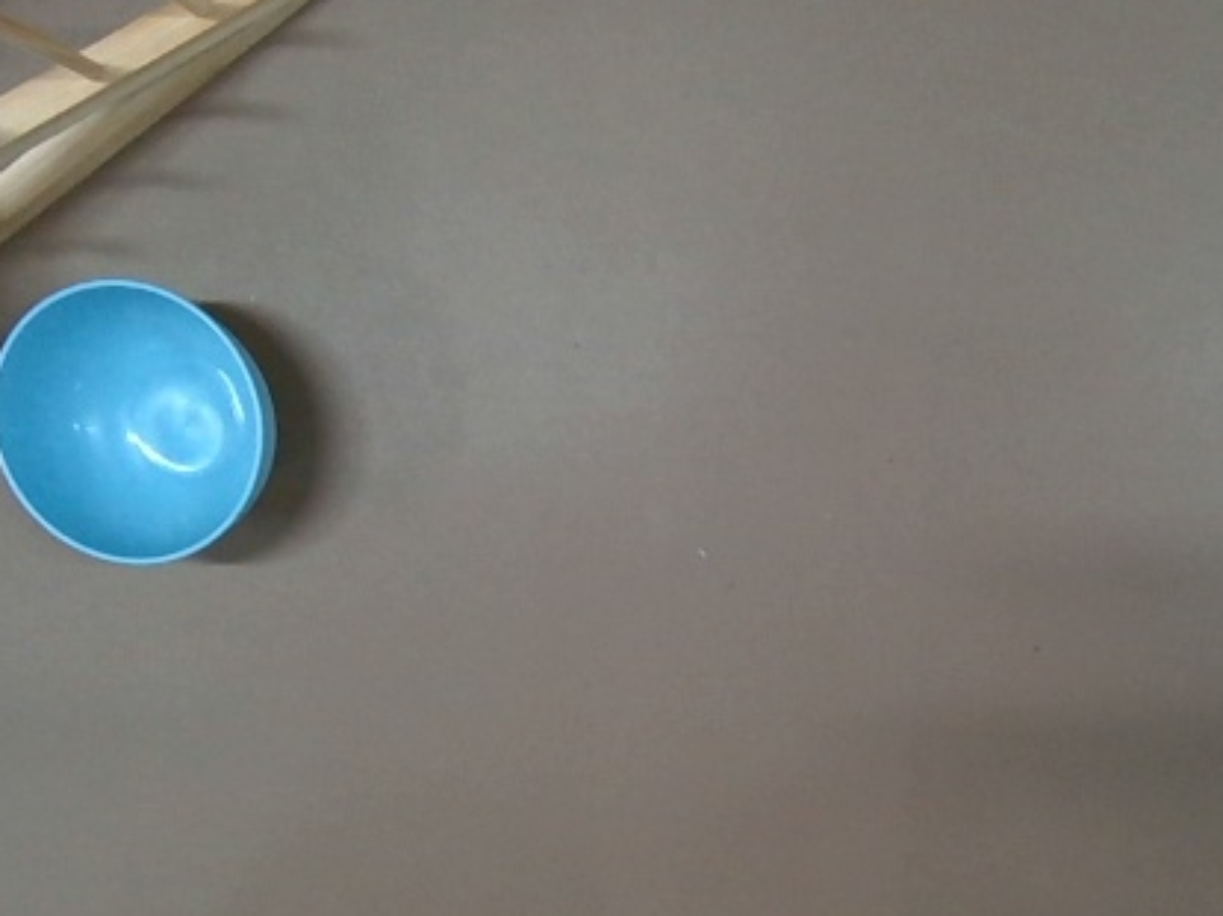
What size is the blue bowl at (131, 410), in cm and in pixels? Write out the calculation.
Actual span: about 13.3 cm
Edge pixels: (33, 516), (220, 328)
Apparent span = sqrt((220 - 33)^2 + (516 - 328)^2) = 265 px
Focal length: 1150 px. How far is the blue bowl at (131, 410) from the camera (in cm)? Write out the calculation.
Depth = focal length * actual span / apparent span = 1150 * 13.3 / 265 = 57.7 cm
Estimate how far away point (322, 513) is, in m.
0.606
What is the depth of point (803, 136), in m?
0.570
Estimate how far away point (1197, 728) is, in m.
0.614
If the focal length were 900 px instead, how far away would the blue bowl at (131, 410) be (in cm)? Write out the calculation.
Depth = focal length * actual span / apparent span = 900 * 13.3 / 265 = 45.2 cm
